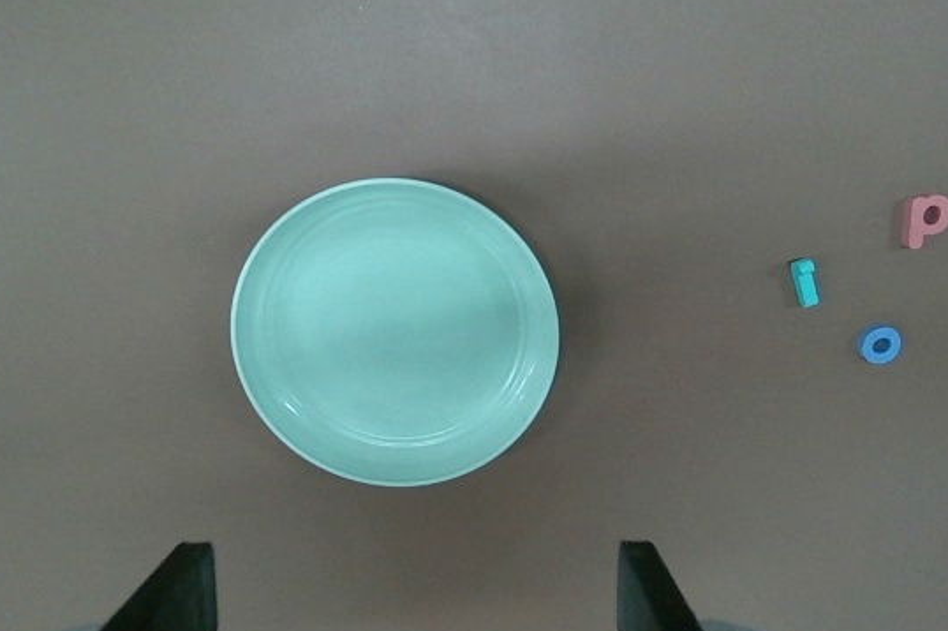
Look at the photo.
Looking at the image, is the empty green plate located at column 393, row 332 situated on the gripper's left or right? left
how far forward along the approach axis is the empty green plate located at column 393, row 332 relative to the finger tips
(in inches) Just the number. 10.7
